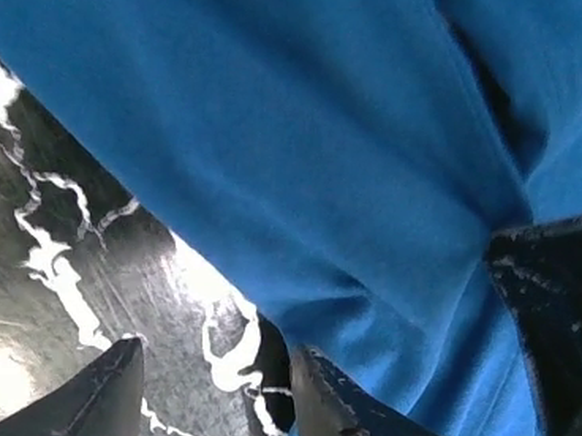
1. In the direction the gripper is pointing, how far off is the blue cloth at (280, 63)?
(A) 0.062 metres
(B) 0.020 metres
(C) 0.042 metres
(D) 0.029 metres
(A) 0.062 metres
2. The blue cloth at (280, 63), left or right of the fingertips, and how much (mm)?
16 millimetres right.
